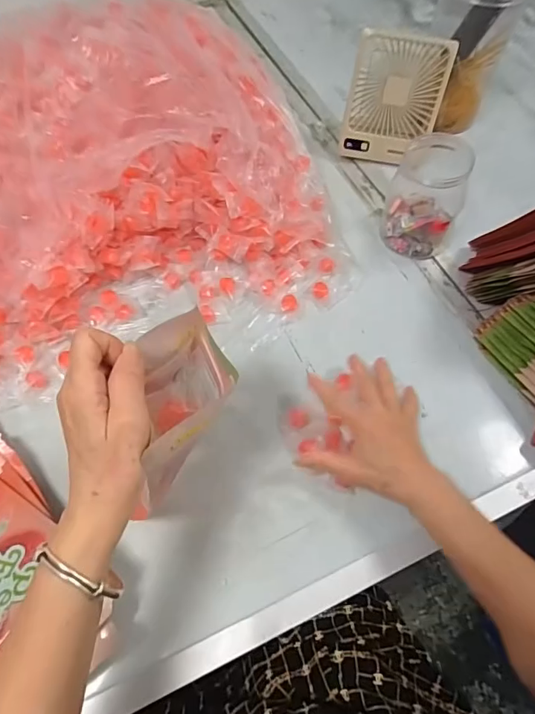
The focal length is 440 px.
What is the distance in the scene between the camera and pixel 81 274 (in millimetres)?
535

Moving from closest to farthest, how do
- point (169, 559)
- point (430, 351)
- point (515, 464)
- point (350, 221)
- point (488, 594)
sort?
point (488, 594) → point (169, 559) → point (515, 464) → point (430, 351) → point (350, 221)

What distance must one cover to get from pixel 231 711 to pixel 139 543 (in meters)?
0.181

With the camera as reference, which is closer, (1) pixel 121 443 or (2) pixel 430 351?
(1) pixel 121 443

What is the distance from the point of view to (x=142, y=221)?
56.0 centimetres

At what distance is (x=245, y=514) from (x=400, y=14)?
1056mm

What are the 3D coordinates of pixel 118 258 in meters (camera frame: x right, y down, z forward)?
(-0.191, -0.126, 0.561)

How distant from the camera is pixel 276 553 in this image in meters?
0.424

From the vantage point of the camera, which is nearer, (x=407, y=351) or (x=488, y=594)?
(x=488, y=594)

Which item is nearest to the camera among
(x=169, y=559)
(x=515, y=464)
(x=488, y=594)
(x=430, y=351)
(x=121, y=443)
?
(x=121, y=443)

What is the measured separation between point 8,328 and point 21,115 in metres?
0.257

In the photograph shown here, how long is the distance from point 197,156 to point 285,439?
0.394 meters

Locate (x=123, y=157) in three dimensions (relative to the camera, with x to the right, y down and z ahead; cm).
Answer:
(-17.1, -23.8, 51.9)

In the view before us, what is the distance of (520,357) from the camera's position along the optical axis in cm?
49.3

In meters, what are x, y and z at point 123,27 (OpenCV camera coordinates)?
(-0.195, -0.445, 0.590)

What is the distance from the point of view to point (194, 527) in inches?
17.02

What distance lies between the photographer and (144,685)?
0.371 meters

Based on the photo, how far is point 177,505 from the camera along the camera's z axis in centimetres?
44.0

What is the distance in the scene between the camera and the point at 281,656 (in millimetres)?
446

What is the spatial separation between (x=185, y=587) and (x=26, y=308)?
35.5 cm

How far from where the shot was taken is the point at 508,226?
53.6 centimetres

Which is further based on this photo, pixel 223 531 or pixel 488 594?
pixel 223 531

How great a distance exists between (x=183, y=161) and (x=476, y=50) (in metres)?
0.474
